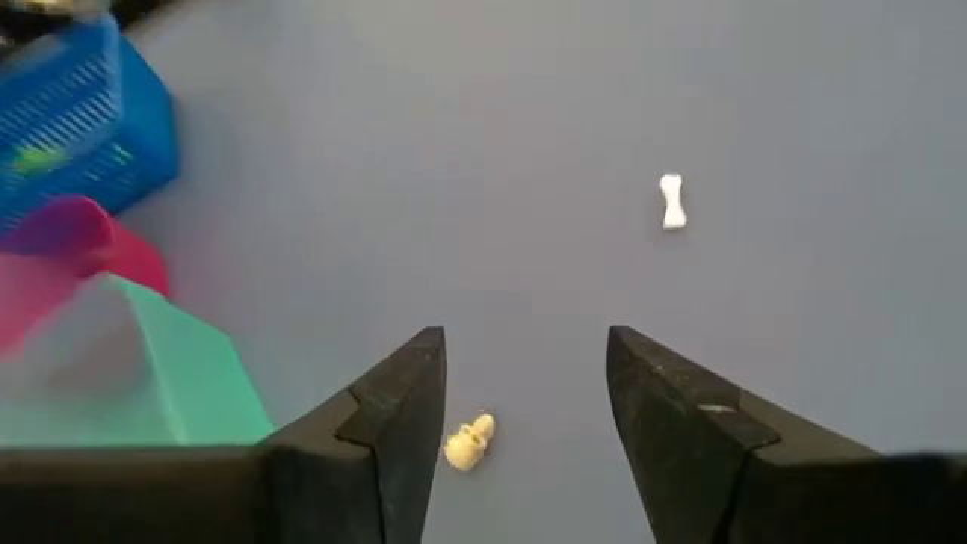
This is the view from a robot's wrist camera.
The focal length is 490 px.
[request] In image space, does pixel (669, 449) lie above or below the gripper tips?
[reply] Below
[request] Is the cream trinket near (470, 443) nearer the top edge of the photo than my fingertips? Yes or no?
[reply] No
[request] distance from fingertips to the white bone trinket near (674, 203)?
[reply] 0.142 meters
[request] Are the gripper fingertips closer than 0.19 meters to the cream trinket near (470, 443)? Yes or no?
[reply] Yes
